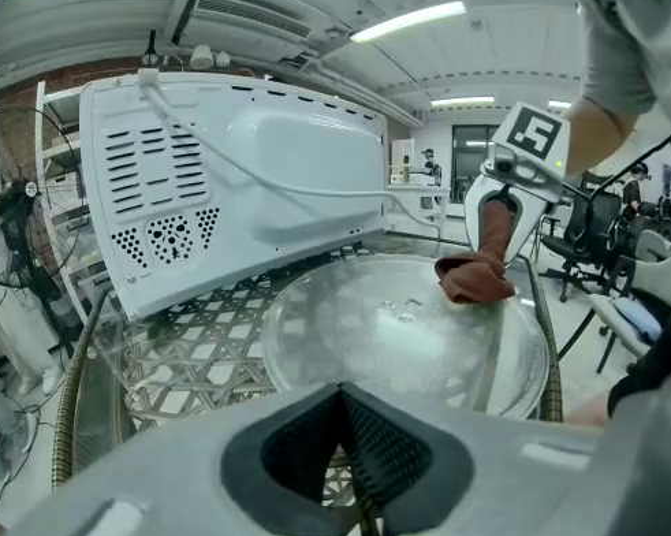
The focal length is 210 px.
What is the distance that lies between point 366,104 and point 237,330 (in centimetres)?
461.4

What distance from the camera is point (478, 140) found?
4005mm

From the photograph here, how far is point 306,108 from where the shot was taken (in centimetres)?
24.5

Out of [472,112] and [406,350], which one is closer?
[406,350]

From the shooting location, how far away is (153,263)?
17.4cm

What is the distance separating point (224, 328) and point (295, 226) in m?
0.15

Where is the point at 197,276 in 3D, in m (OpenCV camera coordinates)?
(-0.156, 0.008, 0.210)

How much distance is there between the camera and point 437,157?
4.59m

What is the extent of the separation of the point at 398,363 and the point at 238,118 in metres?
0.29

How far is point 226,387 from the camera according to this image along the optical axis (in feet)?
0.44

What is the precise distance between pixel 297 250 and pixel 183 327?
0.18 metres

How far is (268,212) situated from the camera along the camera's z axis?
9.53 inches

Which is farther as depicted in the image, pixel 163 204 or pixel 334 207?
pixel 334 207

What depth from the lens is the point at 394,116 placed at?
401.1cm

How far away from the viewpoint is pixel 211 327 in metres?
0.21

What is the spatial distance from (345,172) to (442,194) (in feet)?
4.75

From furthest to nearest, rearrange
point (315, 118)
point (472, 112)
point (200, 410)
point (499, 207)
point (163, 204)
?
point (472, 112) → point (315, 118) → point (499, 207) → point (163, 204) → point (200, 410)

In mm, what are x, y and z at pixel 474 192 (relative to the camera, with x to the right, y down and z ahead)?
(180, -102, 233)

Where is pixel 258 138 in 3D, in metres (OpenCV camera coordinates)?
(-0.083, -0.142, 0.201)

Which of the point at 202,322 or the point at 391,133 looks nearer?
the point at 202,322

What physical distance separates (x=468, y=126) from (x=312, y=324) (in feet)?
19.89

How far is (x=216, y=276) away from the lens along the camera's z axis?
8.88 inches

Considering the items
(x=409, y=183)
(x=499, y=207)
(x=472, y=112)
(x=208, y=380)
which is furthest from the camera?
(x=472, y=112)
